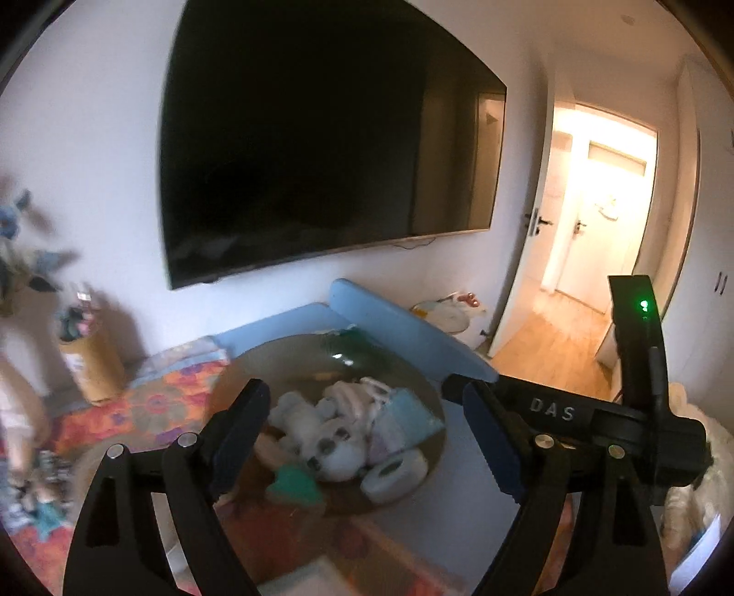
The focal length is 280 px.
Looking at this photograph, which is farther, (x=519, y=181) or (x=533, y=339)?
(x=533, y=339)

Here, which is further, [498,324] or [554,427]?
[498,324]

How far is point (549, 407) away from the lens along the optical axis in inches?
3.91

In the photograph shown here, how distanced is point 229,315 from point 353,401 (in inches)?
12.18

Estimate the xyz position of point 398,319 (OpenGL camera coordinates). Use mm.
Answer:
(61, -23, -482)

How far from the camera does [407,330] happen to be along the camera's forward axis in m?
0.472

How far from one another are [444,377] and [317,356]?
0.677ft

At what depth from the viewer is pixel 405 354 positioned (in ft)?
1.608

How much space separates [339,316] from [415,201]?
295mm

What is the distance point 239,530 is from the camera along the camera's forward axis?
0.636ft

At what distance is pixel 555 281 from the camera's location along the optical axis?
2.905m

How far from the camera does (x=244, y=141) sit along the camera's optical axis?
0.288 meters

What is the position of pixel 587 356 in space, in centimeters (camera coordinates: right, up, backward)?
(192.6, -43.4, -183.4)

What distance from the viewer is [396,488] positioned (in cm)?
21.7

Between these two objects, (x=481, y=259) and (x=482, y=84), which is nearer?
(x=482, y=84)

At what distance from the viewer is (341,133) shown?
1.227 feet

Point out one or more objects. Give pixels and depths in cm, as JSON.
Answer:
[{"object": "white tape roll", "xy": [395, 472], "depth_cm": 23.2}, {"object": "round brown bowl", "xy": [293, 362], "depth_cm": 38.4}, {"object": "large dark TV", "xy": [311, 138], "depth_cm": 34.6}, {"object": "green packet", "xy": [353, 349], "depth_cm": 40.7}, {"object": "flowered cloth", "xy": [137, 404], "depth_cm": 29.7}, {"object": "green sponge", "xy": [293, 486], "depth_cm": 21.3}]

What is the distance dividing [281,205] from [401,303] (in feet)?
1.943
